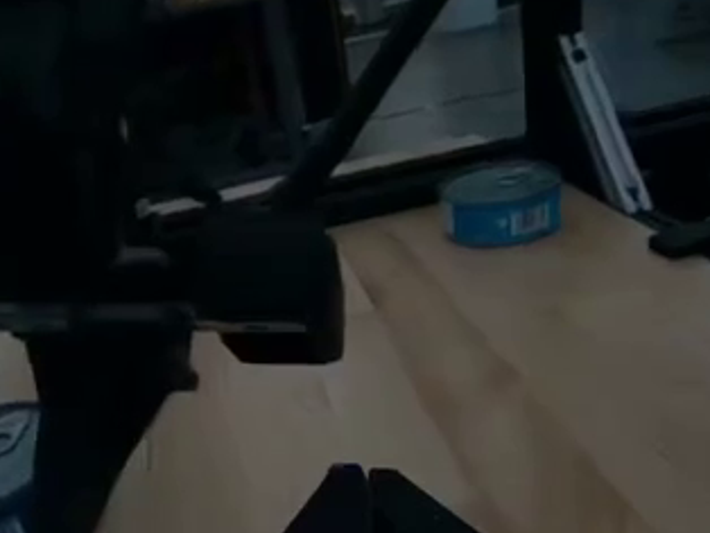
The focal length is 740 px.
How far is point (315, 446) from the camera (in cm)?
33.9
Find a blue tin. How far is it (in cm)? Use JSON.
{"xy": [500, 202], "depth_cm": 49.1}
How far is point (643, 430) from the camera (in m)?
0.31
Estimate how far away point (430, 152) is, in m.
0.66
